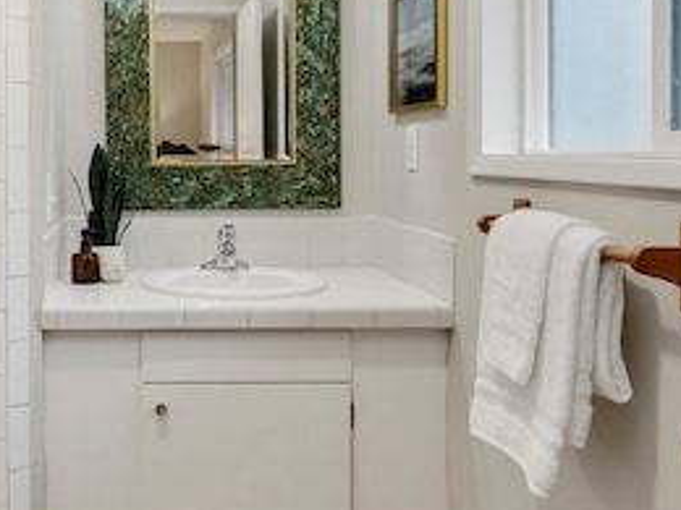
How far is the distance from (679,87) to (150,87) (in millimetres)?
1485

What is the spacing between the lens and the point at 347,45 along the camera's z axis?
2.43 m

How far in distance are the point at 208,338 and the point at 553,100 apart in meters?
0.96

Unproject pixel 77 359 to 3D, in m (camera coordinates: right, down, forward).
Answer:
(-0.65, 0.26, 1.80)

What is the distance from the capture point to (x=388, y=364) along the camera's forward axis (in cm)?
202

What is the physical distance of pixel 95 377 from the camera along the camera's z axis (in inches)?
71.8

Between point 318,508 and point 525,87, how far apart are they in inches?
44.5

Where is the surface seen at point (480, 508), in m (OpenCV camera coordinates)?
(0.28, 0.56, 1.94)

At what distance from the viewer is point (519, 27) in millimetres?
1779

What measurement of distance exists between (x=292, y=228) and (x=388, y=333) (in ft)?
1.96

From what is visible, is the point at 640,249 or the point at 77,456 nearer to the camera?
the point at 640,249

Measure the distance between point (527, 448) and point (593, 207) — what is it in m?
0.42

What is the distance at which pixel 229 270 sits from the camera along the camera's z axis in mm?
2257

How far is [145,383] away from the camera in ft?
6.05

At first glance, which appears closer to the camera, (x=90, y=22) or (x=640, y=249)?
(x=640, y=249)

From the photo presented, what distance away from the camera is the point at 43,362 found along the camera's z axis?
1.78m

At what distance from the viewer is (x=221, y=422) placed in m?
1.91

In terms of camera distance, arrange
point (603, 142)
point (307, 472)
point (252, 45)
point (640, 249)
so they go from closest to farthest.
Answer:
1. point (640, 249)
2. point (603, 142)
3. point (307, 472)
4. point (252, 45)

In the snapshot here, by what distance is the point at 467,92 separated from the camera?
183cm

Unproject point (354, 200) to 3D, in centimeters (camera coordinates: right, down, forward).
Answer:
(3, -19, 252)

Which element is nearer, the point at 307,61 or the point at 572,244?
the point at 572,244

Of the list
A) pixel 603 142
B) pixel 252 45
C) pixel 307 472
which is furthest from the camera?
pixel 252 45

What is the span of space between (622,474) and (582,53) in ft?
2.58
